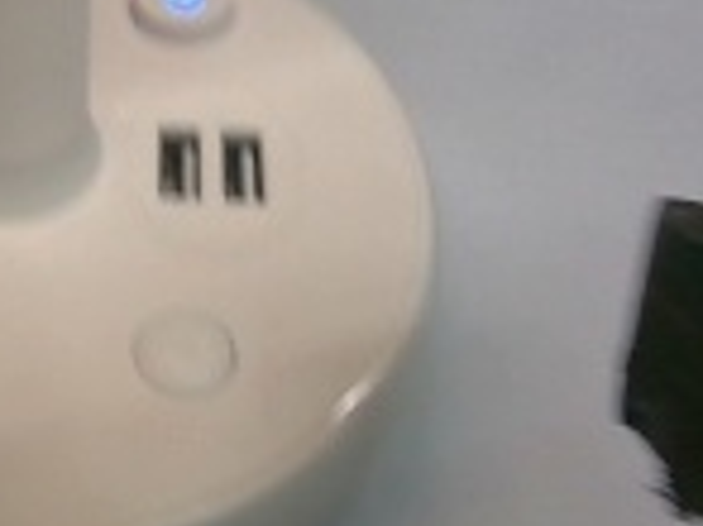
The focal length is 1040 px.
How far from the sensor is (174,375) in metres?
0.122

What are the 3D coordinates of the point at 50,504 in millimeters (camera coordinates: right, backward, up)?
(-33, -110, -26)

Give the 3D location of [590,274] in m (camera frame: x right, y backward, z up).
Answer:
(0.039, -0.184, -0.002)

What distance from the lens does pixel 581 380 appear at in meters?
0.171

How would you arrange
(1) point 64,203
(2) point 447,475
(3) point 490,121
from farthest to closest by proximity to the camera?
1. (3) point 490,121
2. (2) point 447,475
3. (1) point 64,203

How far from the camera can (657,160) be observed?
205 millimetres

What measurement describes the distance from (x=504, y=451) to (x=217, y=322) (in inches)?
2.12

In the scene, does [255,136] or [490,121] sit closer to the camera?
[255,136]

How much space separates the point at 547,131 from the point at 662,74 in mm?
33

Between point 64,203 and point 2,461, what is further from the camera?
point 64,203

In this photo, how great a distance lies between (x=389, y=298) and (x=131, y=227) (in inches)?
1.35

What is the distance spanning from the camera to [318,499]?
12.6 centimetres

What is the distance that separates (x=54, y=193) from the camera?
13.1 centimetres

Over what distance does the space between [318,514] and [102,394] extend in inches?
1.20

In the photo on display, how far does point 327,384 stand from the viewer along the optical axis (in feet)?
0.416

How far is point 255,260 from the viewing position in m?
0.135

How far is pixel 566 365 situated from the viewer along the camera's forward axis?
6.77 inches

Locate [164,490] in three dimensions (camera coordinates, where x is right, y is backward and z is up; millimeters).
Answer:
(-21, -114, -25)

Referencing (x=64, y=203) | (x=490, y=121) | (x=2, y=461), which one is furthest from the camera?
(x=490, y=121)

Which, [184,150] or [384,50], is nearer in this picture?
[184,150]

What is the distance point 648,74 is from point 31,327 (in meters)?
0.145

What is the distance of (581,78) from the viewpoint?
0.707ft

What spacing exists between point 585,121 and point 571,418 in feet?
0.217
